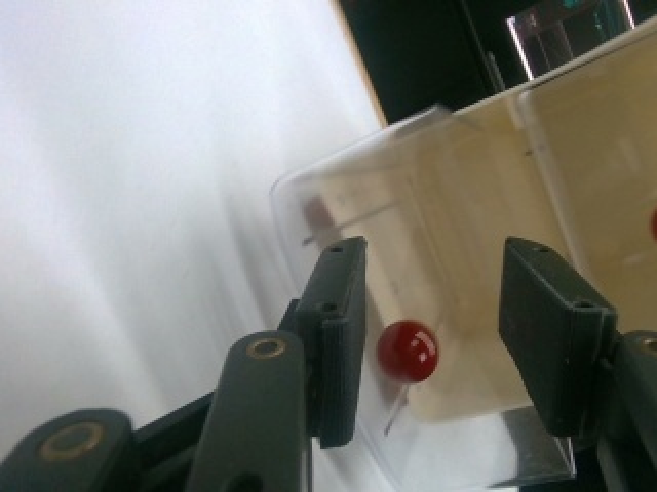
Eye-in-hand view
> Tell me how far into the scene the drawer knob sits, measured from the camera.
Depth: 0.118 m.
> Let's figure out how wide the drawer knob is.
Looks like 0.017 m.
